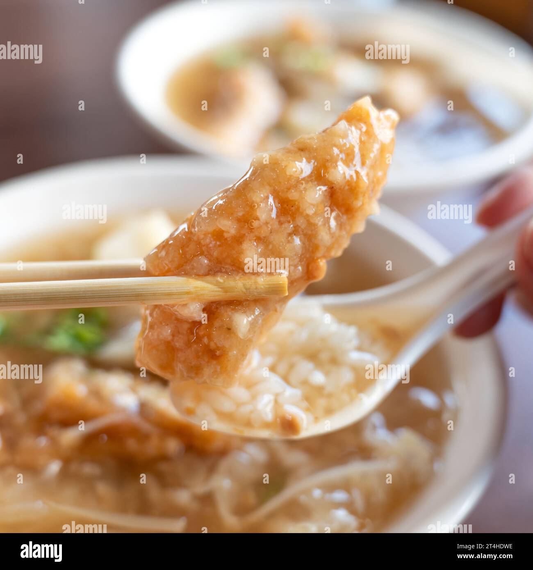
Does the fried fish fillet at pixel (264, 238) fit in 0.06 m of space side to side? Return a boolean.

True

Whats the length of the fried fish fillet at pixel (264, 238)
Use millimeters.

70

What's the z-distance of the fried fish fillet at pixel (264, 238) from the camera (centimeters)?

19.2

